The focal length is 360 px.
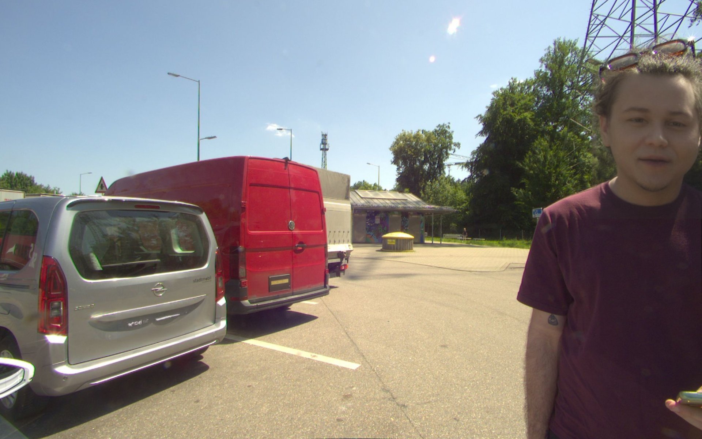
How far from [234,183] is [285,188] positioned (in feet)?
2.55

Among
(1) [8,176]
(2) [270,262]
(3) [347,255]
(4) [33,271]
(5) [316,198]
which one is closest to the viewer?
(4) [33,271]

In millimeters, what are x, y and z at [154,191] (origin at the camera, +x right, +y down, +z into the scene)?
(-3455, -587, 6308)

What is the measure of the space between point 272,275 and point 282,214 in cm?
87

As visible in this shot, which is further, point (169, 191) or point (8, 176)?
point (8, 176)

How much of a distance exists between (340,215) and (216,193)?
4307mm

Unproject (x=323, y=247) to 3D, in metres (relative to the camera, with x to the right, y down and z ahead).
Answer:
(-0.48, 0.35, 6.14)

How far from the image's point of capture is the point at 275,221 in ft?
17.4

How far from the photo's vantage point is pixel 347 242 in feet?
31.0

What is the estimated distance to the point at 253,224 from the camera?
5.00m

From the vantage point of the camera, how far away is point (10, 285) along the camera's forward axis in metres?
2.82

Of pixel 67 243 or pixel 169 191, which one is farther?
pixel 169 191

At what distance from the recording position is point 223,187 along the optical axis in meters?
5.16

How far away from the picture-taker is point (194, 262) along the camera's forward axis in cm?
366

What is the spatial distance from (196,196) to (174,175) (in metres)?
0.83

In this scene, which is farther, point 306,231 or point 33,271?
point 306,231

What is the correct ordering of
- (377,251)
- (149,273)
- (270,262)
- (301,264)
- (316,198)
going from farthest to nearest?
(377,251), (316,198), (301,264), (270,262), (149,273)

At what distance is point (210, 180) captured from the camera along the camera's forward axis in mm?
5336

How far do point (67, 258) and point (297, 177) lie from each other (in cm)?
336

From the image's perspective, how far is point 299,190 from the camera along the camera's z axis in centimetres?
575

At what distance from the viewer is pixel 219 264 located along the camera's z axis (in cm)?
402

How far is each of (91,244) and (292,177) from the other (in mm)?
2963

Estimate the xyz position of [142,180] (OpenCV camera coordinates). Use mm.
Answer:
(-3912, -823, 6706)
